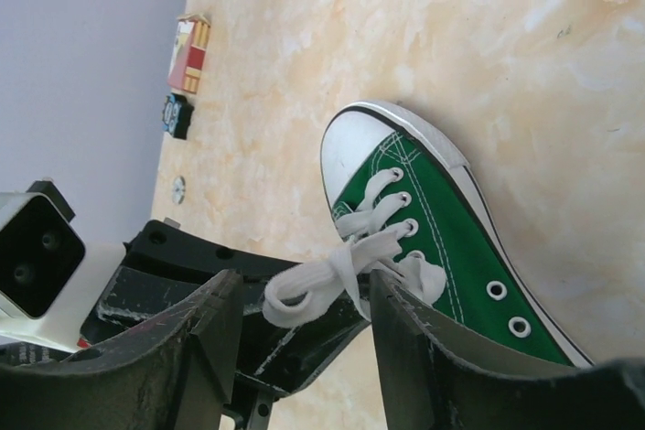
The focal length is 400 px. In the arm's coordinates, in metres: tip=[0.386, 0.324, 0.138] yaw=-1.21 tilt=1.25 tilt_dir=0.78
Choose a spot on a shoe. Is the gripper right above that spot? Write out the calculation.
Shoe: at (412, 219)
Going straight down, the gripper lands at: (315, 277)
Offset right in the image: about 0.003 m
Offset up in the image: about 0.030 m
Image right, in the arm's axes = (cos(yaw), sin(yaw)) = (cos(-1.21), sin(-1.21)) = (0.353, -0.936)
Image up, in the arm's axes = (-sin(yaw), cos(yaw)) = (0.936, 0.353)
Move = offset right * image right + offset up * image up = 0.003 * (0.353, -0.936) + 0.030 * (0.936, 0.353) = (0.029, 0.008) m
Target = tip + move = (0.386, 0.324) + (0.029, 0.008) = (0.415, 0.332) m
Distance to move = sqrt(0.029^2 + 0.008^2) = 0.030 m
Lined up (within 0.02 m)? 0.030 >= 0.02, so no
